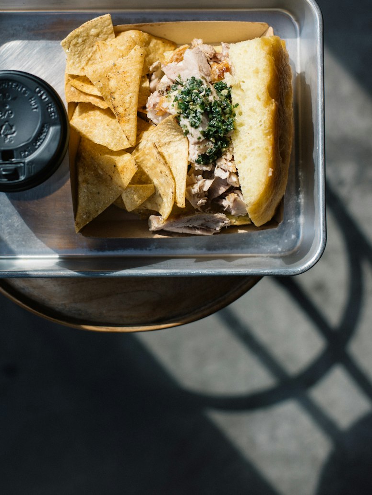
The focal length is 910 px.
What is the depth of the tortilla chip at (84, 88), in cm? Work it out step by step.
Opposite edges: (65, 98), (108, 105)
True span ~ 3.5 cm
Span in the image = sqrt((108 - 65)**2 + (105 - 98)**2) = 44 px
Depth = focal length * true span / span in the image = 910 * 3.5 / 44 = 72.4 cm
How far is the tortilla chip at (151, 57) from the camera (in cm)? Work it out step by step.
Opposite edges: (97, 44), (175, 47)
True span ~ 6.4 cm
Span in the image = sqrt((175 - 97)**2 + (47 - 44)**2) = 78 px
Depth = focal length * true span / span in the image = 910 * 6.4 / 78 = 74.7 cm
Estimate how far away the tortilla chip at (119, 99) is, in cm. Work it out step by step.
Opposite edges: (142, 47), (131, 146)
True span ~ 7.9 cm
Span in the image = sqrt((142 - 131)**2 + (146 - 47)**2) = 100 px
Depth = focal length * true span / span in the image = 910 * 7.9 / 100 = 71.9 cm
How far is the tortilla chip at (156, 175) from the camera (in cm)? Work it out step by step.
Opposite edges: (149, 141), (164, 220)
True span ~ 6.3 cm
Span in the image = sqrt((164 - 149)**2 + (220 - 141)**2) = 80 px
Depth = focal length * true span / span in the image = 910 * 6.3 / 80 = 71.7 cm
